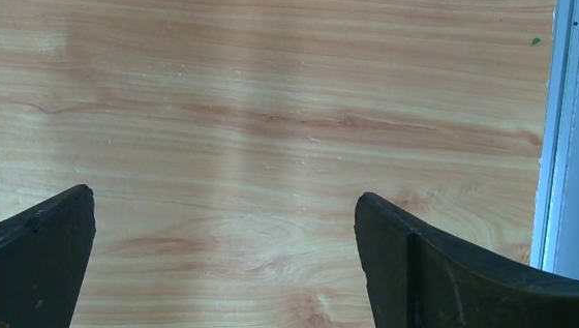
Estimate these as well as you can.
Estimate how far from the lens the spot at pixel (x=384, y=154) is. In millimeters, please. 323
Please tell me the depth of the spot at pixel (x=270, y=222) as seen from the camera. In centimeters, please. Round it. 31
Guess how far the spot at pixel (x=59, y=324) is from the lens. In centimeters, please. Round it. 12
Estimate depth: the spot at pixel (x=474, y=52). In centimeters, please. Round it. 33
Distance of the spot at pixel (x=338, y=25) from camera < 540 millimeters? Yep.
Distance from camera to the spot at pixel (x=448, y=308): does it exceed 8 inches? Nope.
